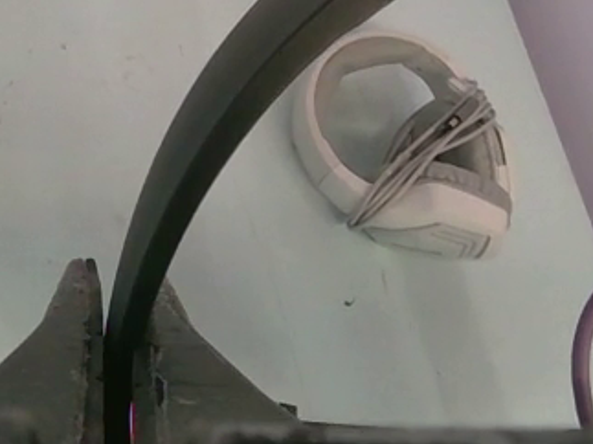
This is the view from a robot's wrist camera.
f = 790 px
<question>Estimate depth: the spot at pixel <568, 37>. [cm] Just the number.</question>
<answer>96.2</answer>
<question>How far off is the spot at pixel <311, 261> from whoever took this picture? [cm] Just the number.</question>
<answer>63.2</answer>
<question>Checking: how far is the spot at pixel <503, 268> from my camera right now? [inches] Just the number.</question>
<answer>30.6</answer>
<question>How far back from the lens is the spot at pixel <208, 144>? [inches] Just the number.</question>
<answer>3.7</answer>
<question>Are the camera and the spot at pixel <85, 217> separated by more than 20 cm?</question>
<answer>Yes.</answer>
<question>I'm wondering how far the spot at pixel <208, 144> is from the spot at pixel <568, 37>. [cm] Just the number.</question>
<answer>94.4</answer>
